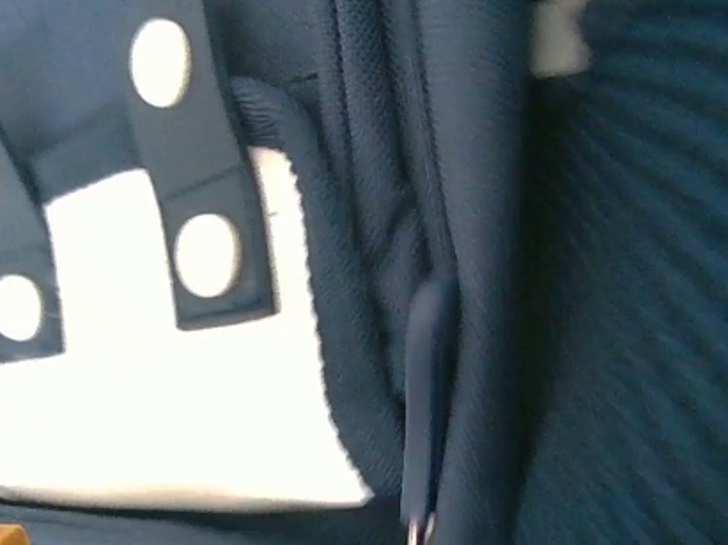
Does the bag at x=636, y=331 lie beyond 18 centimeters of the camera? Answer yes or no.

No

Does the spot at x=714, y=294 lie beyond 6 centimeters of the camera? Answer yes or no.

Yes

Does the spot at x=358, y=80 lie beyond 5 centimeters of the camera? Answer yes or no.

Yes

Does the spot at x=340, y=499 lie beyond 26 centimeters of the camera? Answer yes or no.

No

Does the spot at x=66, y=439 lie beyond 10 centimeters of the camera? Answer yes or no.

Yes

Does the spot at x=48, y=482 lie beyond 20 centimeters of the camera? Answer yes or no.

No

Find which of the spot at x=573, y=315 and the spot at x=312, y=78 lies farther from the camera.

spot at x=312, y=78

How distant is the spot at x=312, y=78 from the bag at x=636, y=331? Measure in cm. Roughly is fine. Number only.

7

